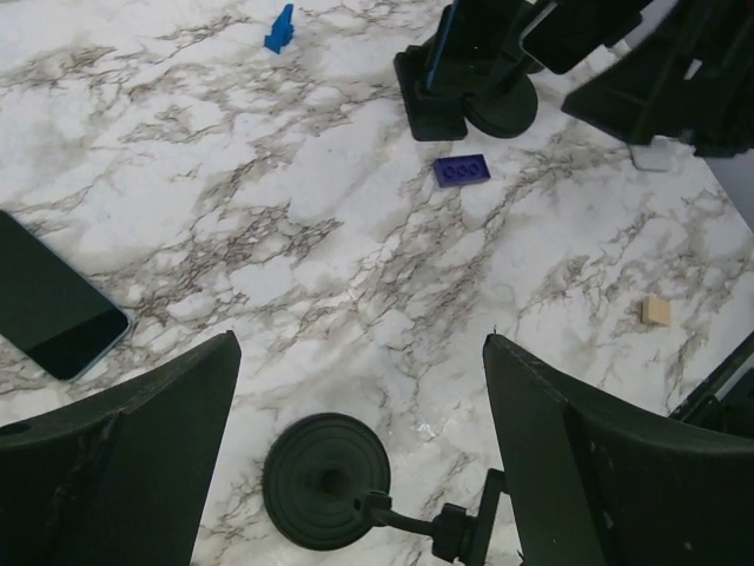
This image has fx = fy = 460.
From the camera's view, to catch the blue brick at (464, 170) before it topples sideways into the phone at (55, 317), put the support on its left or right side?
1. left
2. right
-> 1.
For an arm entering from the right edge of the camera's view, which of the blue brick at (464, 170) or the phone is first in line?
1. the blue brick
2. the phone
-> 1.
